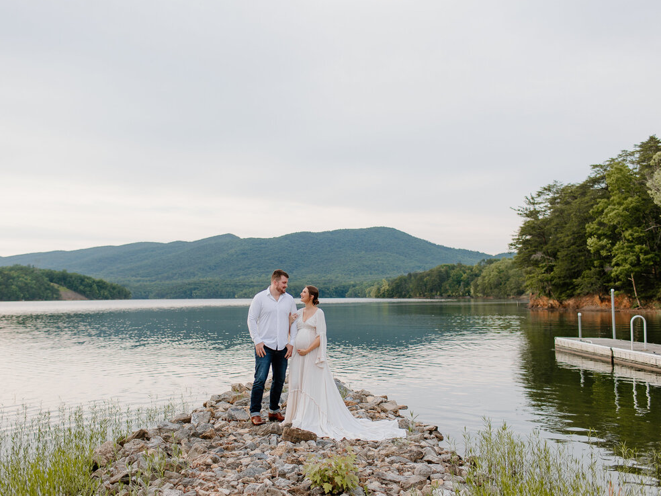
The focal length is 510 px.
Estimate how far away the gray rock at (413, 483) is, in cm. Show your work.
Edge pixels: (400, 484), (427, 480)
True size ≈ 39.8 cm
Size in pixels = √((427 − 400)² + (484 − 480)²) = 27 px
Distance from the camera = focal length × true size ÷ size in pixels = 510 × 39.8 ÷ 27 = 751.8 cm
